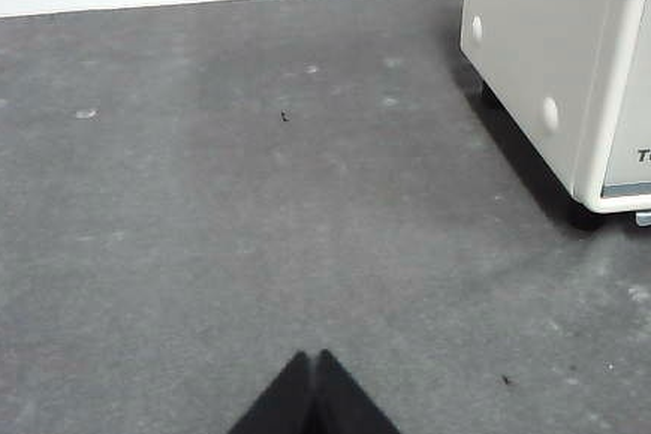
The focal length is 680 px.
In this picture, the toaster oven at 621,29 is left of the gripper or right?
right

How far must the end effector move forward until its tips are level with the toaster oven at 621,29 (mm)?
172 mm

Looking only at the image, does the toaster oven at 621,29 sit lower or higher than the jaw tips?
higher

